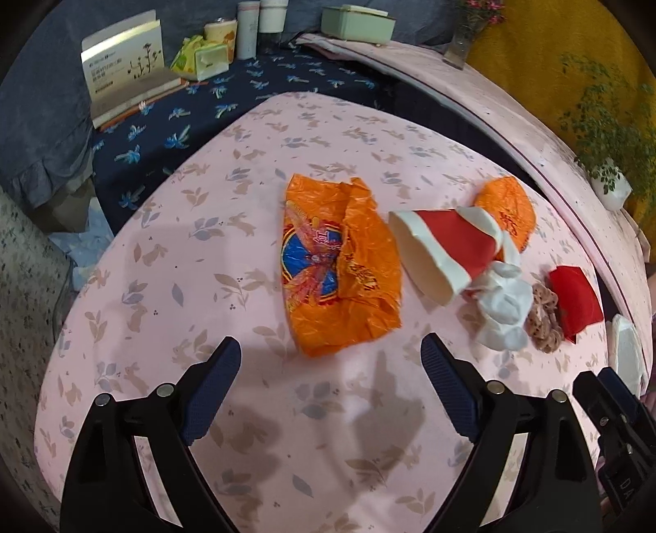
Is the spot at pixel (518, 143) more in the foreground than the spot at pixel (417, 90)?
Yep.
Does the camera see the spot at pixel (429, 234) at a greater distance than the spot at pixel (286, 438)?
Yep.
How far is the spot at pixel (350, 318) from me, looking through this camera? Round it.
Around 6 inches.
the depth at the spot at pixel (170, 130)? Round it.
Around 12 inches.
